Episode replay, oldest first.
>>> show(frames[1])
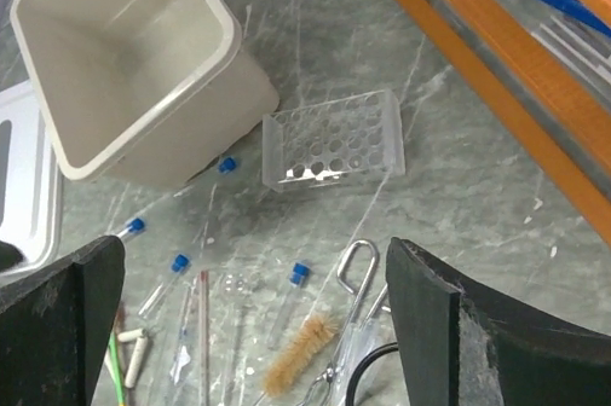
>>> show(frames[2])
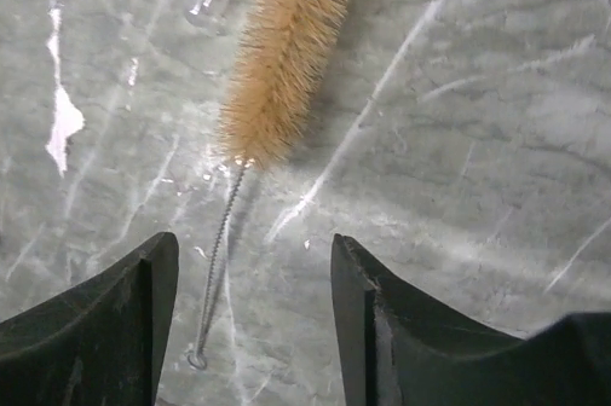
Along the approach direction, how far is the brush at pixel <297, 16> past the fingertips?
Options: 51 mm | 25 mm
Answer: 51 mm
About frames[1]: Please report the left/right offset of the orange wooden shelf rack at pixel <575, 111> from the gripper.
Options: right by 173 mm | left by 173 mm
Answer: right by 173 mm
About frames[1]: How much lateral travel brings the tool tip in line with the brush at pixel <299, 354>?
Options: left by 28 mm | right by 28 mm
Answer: right by 28 mm
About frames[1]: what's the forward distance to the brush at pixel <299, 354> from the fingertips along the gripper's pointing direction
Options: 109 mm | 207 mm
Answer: 109 mm
